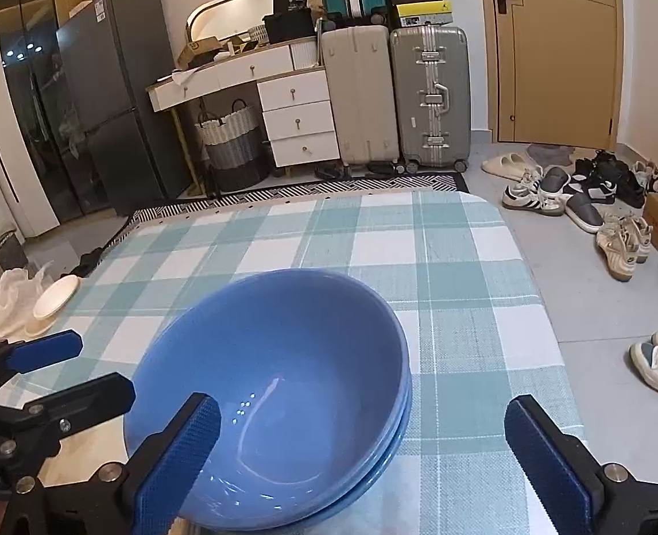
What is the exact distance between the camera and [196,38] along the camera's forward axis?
2042 mm

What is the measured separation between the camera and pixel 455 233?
0.494m

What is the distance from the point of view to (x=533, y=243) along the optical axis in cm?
130.7

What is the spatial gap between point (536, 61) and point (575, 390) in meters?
2.282

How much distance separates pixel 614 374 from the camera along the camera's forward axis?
2.433ft

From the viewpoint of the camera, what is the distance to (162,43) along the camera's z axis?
83.17 inches

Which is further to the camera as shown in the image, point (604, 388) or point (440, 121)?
point (440, 121)

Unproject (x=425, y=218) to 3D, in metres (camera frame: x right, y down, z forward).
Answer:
(0.152, -0.079, 0.541)

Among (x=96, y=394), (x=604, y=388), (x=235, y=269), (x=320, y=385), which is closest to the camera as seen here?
(x=96, y=394)

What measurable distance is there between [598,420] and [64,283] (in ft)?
4.788

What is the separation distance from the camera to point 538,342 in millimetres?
311

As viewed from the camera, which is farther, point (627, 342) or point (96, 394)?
point (627, 342)

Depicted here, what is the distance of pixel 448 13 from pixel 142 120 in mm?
2046

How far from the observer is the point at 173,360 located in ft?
0.814

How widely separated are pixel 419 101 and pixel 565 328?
143.8 cm

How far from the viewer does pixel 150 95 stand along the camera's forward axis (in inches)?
77.64

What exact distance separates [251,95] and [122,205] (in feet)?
4.402

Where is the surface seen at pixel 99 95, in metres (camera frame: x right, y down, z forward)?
(-1.685, -1.283, 1.938)

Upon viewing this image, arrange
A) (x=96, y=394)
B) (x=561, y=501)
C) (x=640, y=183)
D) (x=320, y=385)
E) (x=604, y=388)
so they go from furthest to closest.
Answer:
(x=640, y=183), (x=604, y=388), (x=320, y=385), (x=96, y=394), (x=561, y=501)

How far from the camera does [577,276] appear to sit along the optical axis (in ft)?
3.598

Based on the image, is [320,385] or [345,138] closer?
[320,385]

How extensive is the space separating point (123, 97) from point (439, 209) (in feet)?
7.896

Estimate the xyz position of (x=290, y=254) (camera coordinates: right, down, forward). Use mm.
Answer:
(-57, -19, 528)
